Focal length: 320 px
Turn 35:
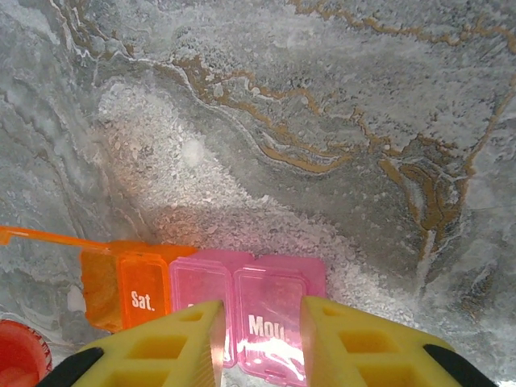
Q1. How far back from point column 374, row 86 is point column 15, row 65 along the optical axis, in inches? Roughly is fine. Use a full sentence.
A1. The offset in depth of point column 15, row 65 relative to point column 374, row 86 is 4 inches.

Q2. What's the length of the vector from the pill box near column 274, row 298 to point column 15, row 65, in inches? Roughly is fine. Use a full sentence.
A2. The pill box near column 274, row 298 and point column 15, row 65 are 8 inches apart.

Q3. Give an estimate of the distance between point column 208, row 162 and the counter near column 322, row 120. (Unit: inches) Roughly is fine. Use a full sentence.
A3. Measured in 3D, the distance from point column 208, row 162 to the counter near column 322, row 120 is 2 inches.

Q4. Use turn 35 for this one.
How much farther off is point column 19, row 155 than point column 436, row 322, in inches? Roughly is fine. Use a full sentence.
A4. The distance from the camera to point column 19, row 155 exceeds that to point column 436, row 322 by 4 inches.

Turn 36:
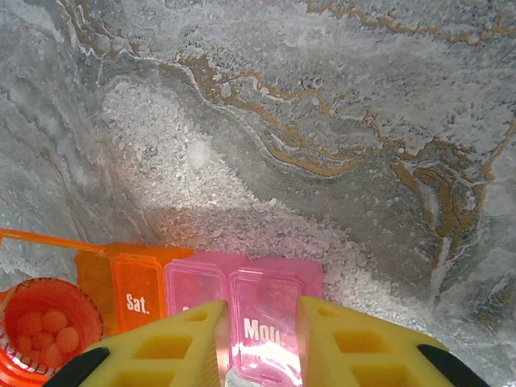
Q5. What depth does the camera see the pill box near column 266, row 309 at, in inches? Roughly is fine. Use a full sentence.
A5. From the lens, the pill box near column 266, row 309 is about 4 inches away.

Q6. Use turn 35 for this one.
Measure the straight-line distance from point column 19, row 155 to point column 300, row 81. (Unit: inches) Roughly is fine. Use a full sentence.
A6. Point column 19, row 155 and point column 300, row 81 sit about 8 inches from each other.

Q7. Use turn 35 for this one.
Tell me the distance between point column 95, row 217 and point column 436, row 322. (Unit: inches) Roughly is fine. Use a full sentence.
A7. Between point column 95, row 217 and point column 436, row 322, the distance is 7 inches.

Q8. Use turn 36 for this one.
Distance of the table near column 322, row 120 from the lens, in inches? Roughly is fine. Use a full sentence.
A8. The table near column 322, row 120 has a depth from the camera of 4 inches.

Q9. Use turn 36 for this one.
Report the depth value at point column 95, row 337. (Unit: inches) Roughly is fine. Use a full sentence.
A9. Point column 95, row 337 has a depth from the camera of 5 inches.

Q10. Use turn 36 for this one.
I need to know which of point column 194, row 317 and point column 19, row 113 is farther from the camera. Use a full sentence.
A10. Of point column 194, row 317 and point column 19, row 113, the more distant from the viewpoint is point column 19, row 113.

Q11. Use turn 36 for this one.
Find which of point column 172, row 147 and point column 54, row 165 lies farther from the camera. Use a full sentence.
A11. Comparing how far point column 172, row 147 and point column 54, row 165 are from the camera, the farther is point column 54, row 165.

